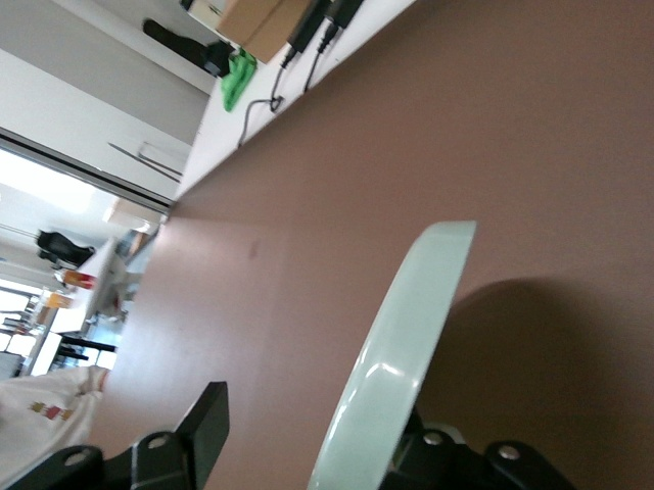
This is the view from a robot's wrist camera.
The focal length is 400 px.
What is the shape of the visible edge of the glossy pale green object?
The visible edge is curved, forming an arc.

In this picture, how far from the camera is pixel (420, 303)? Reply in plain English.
140 mm, roughly.

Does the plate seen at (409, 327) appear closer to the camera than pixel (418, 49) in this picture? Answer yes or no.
Yes.

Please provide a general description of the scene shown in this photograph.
The photograph shows a tilted view of an indoor room, with a broad brown surface filling much of the frame. In the foreground, black gripper parts are visible beside a glossy pale green dish-like object, and a white cloth with a small colourful design lies at the lower left. The background contains white furniture, black cables, a cardboard-coloured box and a bright area beyond.

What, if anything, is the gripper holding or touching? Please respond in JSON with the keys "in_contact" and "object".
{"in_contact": true, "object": "glossy pale green dish-like object"}

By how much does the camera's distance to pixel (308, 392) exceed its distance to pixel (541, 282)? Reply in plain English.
It's 137 mm deeper.

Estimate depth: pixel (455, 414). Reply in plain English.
About 245 mm.

